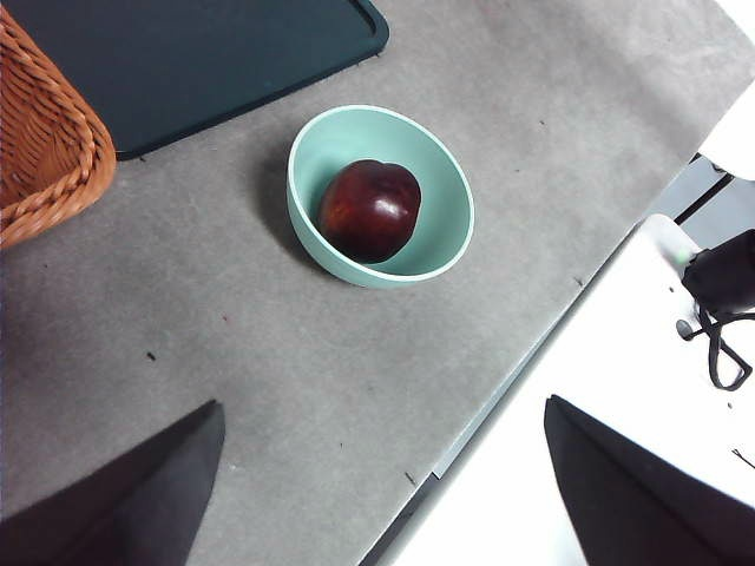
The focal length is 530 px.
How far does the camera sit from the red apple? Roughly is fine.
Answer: 31 cm.
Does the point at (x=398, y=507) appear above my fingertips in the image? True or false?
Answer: False.
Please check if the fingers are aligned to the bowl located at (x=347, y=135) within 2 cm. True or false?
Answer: False.
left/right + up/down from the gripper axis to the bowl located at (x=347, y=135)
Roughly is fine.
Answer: Left by 3 cm and up by 4 cm.
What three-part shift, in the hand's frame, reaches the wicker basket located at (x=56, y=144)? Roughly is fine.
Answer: Left by 16 cm, up by 4 cm and forward by 16 cm.
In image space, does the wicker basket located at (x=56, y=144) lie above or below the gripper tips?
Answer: Above.
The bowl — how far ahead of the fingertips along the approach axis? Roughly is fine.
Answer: 26 cm.
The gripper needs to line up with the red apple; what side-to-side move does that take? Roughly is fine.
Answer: Left by 1 cm.
